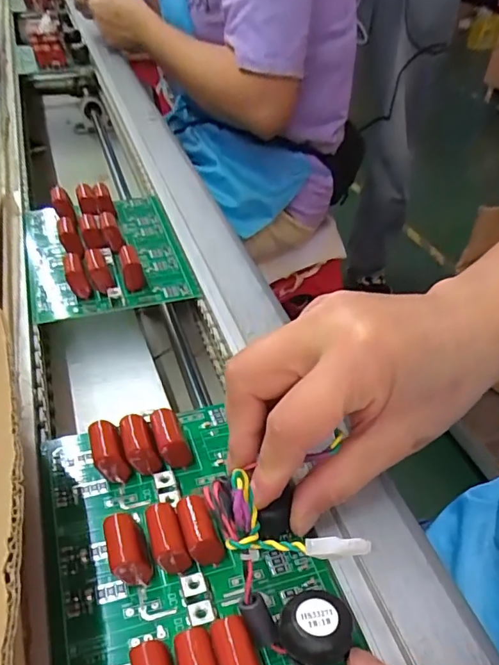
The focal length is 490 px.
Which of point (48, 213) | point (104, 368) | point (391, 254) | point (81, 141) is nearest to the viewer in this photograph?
point (104, 368)

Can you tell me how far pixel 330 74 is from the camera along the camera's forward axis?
3.240 feet

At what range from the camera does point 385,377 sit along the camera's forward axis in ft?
0.596

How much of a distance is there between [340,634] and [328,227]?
105.2 centimetres

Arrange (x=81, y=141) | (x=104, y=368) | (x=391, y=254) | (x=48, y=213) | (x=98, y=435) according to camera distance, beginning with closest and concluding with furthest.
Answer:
(x=98, y=435), (x=104, y=368), (x=48, y=213), (x=81, y=141), (x=391, y=254)

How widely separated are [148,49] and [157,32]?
3.5 centimetres

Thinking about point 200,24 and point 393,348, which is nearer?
point 393,348

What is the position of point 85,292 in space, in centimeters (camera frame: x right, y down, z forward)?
(-12.1, -1.7, 39.4)

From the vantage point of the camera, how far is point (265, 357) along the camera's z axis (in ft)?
0.653

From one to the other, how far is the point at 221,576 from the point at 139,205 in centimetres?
40.1

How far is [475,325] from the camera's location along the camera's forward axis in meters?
0.220

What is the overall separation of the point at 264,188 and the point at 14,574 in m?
0.920

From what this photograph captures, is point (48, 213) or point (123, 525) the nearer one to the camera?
point (123, 525)

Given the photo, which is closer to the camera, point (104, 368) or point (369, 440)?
point (369, 440)

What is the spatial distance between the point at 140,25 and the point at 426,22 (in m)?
0.765

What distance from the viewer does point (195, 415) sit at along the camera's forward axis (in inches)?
11.35

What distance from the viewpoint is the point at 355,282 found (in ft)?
6.488

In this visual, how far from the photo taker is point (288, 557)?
8.16 inches

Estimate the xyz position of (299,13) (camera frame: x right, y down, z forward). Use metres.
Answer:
(0.070, -0.385, 0.827)

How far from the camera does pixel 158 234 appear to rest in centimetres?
48.3

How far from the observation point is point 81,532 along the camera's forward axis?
0.721 feet

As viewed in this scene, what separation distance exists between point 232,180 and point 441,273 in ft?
5.019

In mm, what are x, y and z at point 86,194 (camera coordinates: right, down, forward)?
(-143, -102, 495)
